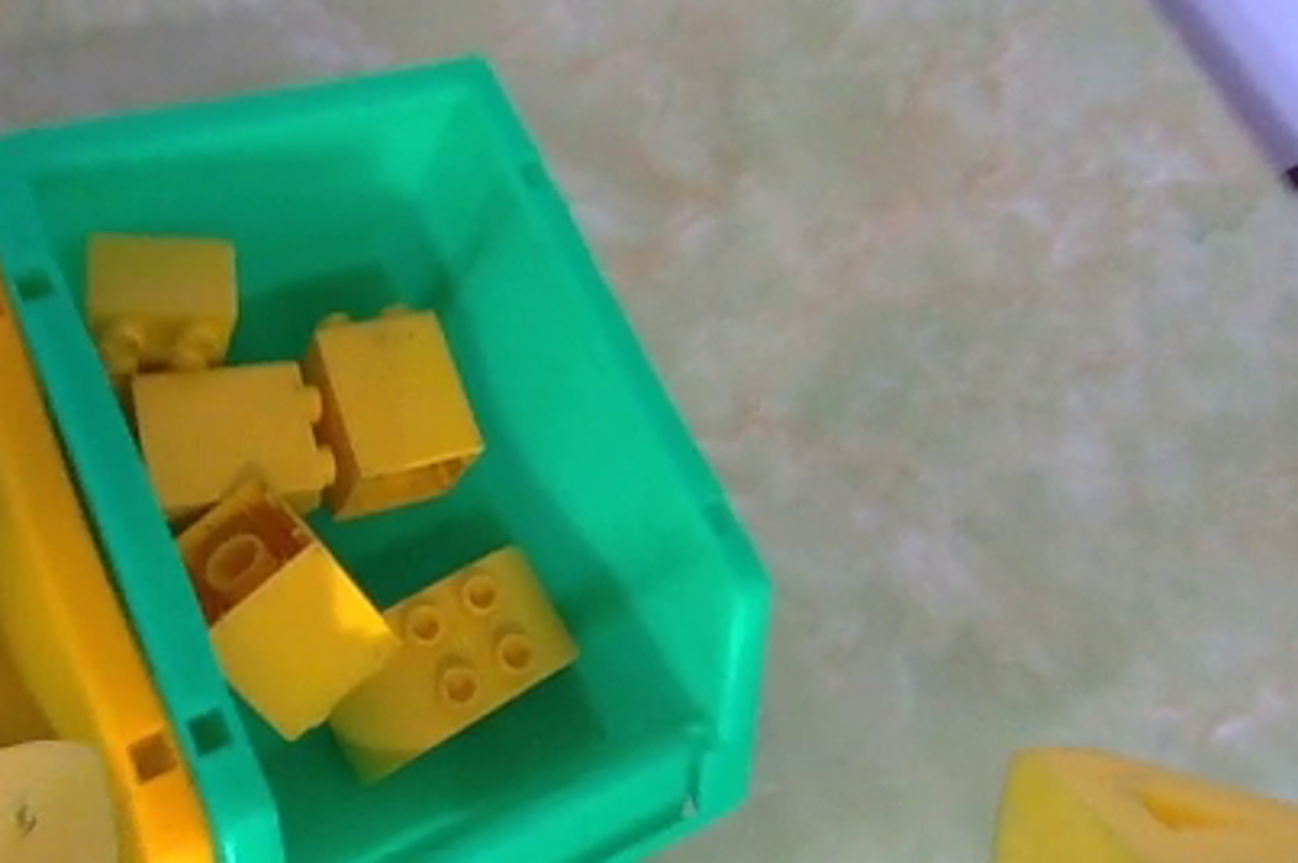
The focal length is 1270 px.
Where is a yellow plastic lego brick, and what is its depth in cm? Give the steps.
Pixel: (484, 639)
Edge pixels: (332, 725), (545, 597)
Size in the image = √((545 − 332)² + (725 − 597)²) = 249 px
Real size ≈ 5.8 cm
Depth = focal length × real size ÷ size in the image = 1270 × 5.8 ÷ 249 = 29.6 cm
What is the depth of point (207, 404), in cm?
28.5
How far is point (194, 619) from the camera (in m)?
0.219
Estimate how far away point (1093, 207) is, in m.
0.482
